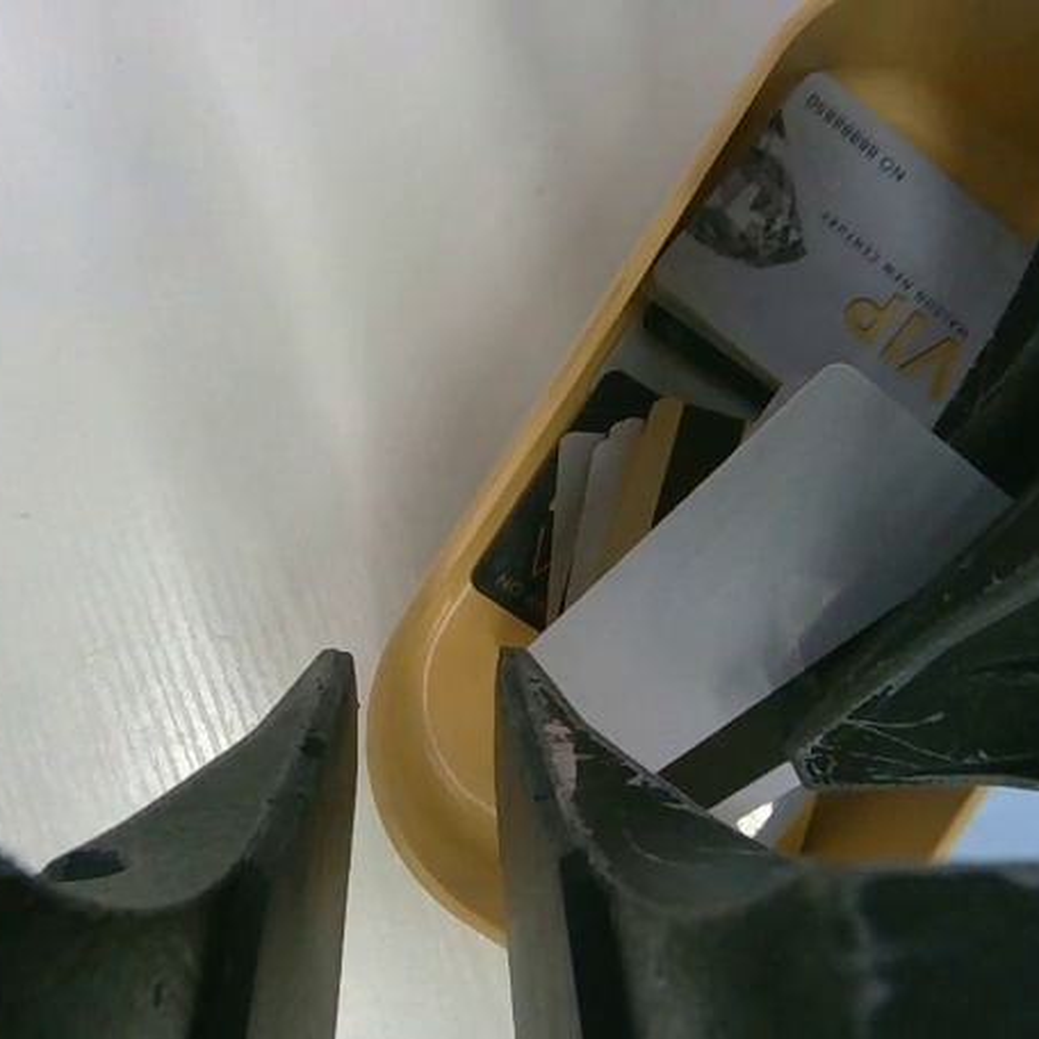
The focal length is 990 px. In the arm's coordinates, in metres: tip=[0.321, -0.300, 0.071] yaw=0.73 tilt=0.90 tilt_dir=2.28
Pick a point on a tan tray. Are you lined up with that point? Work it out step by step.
Tan tray: pixel (967, 69)
Going straight down, the gripper lands at: (422, 649)
Error right in the picture ≈ 0.106 m
Error up in the picture ≈ 0.111 m
Picture right, in the arm's axes = (cos(yaw), sin(yaw)) = (cos(0.73), sin(0.73)) = (0.745, 0.667)
Picture up, in the arm's axes = (-sin(yaw), cos(yaw)) = (-0.667, 0.745)
Move = error right × picture right + error up × picture up = 0.106 × (0.745, 0.667) + 0.111 × (-0.667, 0.745) = (0.005, 0.153) m
Target = tip + move = (0.321, -0.300) + (0.005, 0.153) = (0.326, -0.147) m
Distance to move = √(0.005² + 0.153²) = 0.153 m
Lined up (within 0.02 m)? 0.153 ≥ 0.02, so no
